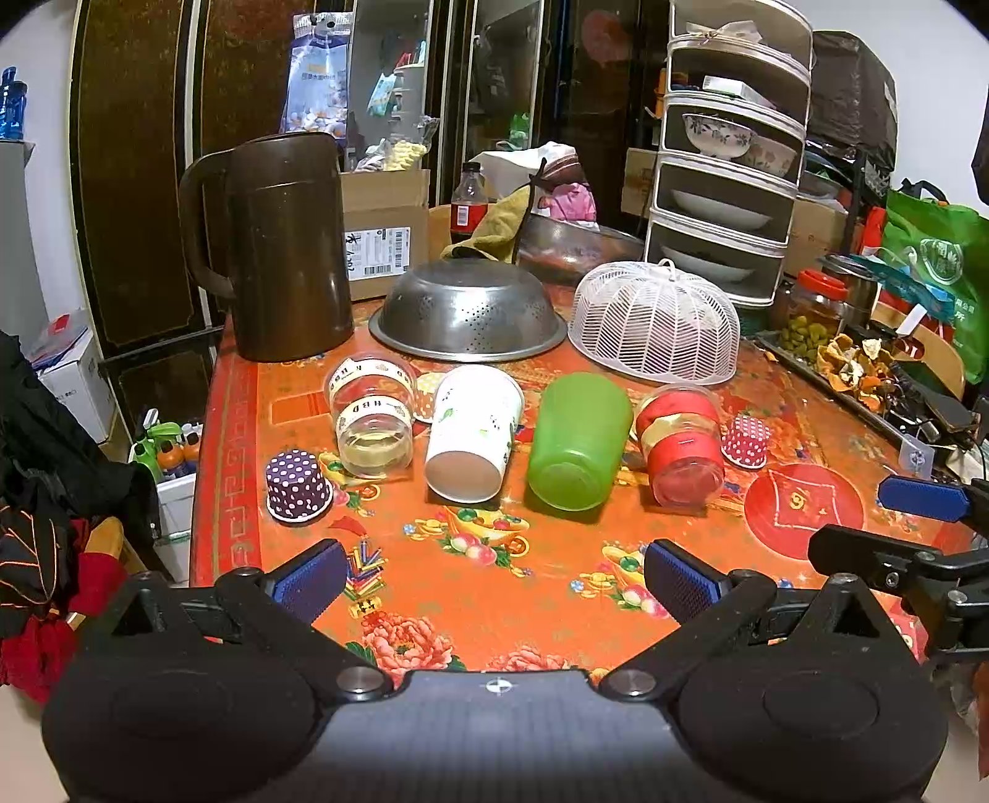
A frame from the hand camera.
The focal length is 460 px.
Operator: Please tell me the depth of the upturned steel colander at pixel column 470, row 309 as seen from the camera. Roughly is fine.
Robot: 0.50 m
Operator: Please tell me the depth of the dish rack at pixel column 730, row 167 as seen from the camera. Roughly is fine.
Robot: 0.49 m
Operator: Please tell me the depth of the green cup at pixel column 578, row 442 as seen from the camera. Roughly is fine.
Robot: 0.29 m
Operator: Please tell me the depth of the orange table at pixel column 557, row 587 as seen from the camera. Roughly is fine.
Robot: 0.27 m
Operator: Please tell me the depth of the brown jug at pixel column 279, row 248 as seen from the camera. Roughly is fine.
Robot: 0.43 m
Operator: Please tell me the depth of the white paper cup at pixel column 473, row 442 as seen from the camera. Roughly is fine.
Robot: 0.29 m
